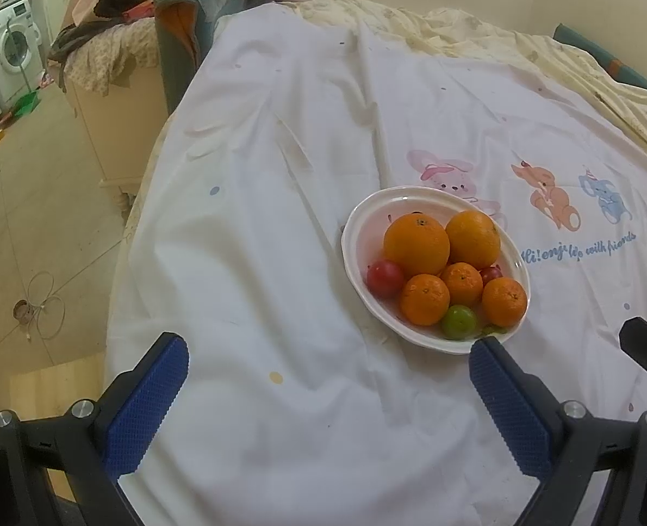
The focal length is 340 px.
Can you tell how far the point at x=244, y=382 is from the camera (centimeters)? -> Roughly 22 cm.
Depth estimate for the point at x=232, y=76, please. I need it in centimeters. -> Roughly 41 cm.
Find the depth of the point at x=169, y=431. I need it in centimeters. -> Roughly 18 cm.
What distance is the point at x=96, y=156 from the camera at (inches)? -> Roughly 30 in.
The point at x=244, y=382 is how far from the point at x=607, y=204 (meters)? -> Roughly 0.59 m.
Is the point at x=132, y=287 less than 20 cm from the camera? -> Nope.
